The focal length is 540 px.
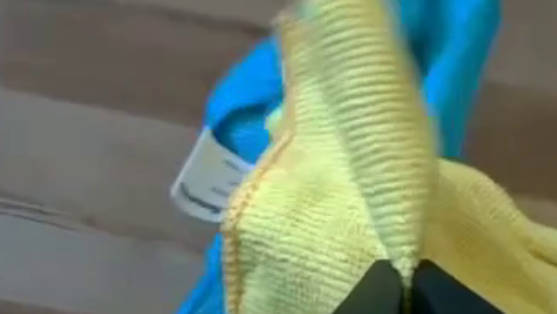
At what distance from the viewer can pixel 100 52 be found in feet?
0.729

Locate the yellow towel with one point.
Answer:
[357,206]

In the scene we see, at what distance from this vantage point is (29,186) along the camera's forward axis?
23.3 cm

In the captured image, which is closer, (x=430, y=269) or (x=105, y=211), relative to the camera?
(x=430, y=269)

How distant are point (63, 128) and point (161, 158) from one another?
39 millimetres

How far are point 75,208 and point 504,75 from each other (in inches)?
7.25

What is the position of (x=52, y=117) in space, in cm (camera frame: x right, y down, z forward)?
(-8.7, -1.5, 22.8)

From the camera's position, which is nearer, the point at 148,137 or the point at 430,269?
the point at 430,269

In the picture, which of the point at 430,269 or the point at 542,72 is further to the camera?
the point at 542,72

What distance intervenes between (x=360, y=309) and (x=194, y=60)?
6.29 inches

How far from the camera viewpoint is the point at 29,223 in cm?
23.6

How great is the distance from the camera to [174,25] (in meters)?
0.219

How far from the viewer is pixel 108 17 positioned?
22.0cm

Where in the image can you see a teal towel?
[440,5]

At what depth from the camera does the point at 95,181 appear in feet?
0.757

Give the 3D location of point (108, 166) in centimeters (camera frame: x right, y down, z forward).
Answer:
(-6.7, 0.4, 23.0)

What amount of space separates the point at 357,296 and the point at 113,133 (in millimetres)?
165

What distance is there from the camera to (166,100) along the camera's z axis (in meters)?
0.224

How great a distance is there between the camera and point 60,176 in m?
0.232
